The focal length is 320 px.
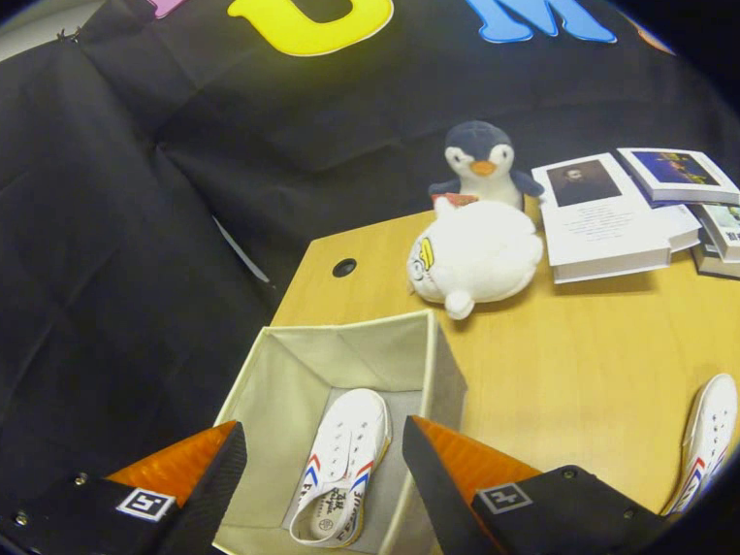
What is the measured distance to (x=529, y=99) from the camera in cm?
48.0

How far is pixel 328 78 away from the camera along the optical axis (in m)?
0.543

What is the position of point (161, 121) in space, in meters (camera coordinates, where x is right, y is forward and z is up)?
(-0.551, 0.645, 0.523)

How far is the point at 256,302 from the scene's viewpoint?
3.395ft

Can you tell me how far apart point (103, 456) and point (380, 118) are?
3.770 feet

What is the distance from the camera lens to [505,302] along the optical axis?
1.376ft

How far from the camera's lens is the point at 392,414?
365 millimetres

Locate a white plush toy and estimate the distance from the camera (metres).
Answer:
[474,256], 0.384 metres

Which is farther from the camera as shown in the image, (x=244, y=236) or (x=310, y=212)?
(x=244, y=236)

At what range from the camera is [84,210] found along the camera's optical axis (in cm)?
53.1

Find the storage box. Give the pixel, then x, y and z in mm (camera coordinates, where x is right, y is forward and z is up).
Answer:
[445,377], at (65, 249, -94)

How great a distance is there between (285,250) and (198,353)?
1.495ft

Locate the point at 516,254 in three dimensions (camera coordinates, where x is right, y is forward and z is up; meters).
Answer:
(0.185, 0.370, 0.035)

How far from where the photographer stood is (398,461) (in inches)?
12.44

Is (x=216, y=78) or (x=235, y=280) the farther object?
(x=235, y=280)

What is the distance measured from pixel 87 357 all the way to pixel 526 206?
1.022 meters

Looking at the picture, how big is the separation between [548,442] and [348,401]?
0.244 m

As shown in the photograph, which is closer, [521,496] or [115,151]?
[521,496]

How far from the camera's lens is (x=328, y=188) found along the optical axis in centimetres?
77.3

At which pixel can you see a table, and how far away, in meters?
(565, 366), 0.309 meters

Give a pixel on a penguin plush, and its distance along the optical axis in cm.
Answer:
(481, 164), 40.8 cm
